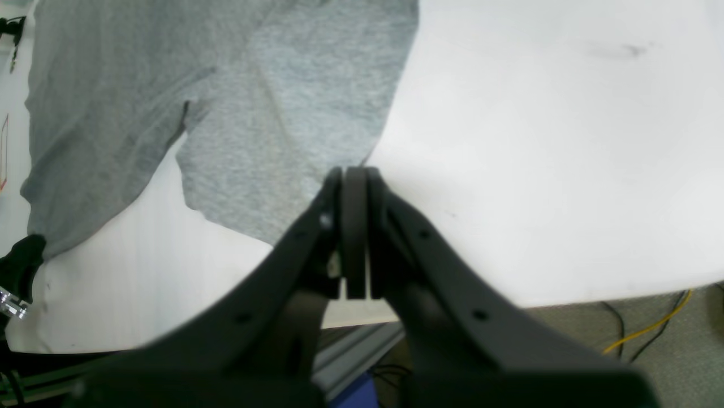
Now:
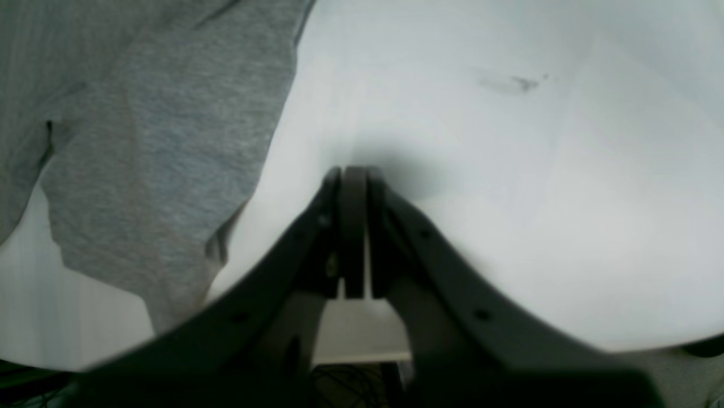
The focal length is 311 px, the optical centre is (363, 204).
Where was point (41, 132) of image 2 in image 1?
[175, 113]
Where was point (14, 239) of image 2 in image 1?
[144, 213]
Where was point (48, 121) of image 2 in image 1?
[186, 101]
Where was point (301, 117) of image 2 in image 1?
[427, 63]
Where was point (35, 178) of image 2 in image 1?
[162, 156]
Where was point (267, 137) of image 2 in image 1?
[393, 85]
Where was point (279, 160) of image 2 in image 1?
[405, 103]
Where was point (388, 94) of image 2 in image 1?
[515, 28]
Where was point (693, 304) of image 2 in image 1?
out of view
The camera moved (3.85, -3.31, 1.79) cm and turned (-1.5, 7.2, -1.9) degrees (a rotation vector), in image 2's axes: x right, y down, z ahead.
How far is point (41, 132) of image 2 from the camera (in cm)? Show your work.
In image 1: (175, 113)
Lens distortion: small
With the camera's turn undone = (175, 113) rotated by (1.5, -7.2, 1.9) degrees = (119, 88)
Shift in x = 119 - 41 = 78 px
Pixels from centre = 119 - 363 = -244 px
Depth = (focal length · move right - pixels from centre · move ahead) / shift = (311 · 3.85 - (-244) · 1.79) / 78 = (1197.35 - (-436.76)) / 78 = 1634.11 / 78 = 21.0 cm
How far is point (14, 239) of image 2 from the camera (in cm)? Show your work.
In image 1: (144, 213)
Lens distortion: too large to triangulate
Depth ≈ 23.6 cm
